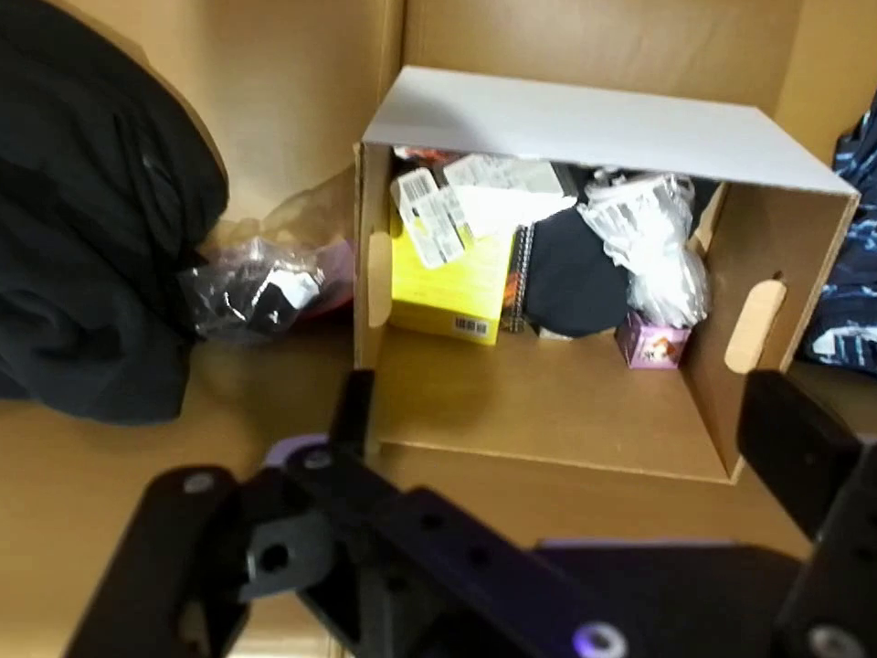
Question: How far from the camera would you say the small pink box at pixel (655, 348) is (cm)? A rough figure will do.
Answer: Maybe 80 cm.

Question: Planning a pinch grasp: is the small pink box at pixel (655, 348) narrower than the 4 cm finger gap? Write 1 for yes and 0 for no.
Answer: 0

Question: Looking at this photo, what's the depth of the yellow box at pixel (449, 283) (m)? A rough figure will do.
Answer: The depth is 0.79 m.

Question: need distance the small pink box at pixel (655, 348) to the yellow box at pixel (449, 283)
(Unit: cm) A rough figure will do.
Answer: It's about 26 cm.

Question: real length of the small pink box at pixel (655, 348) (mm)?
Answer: Best guess, 85 mm.

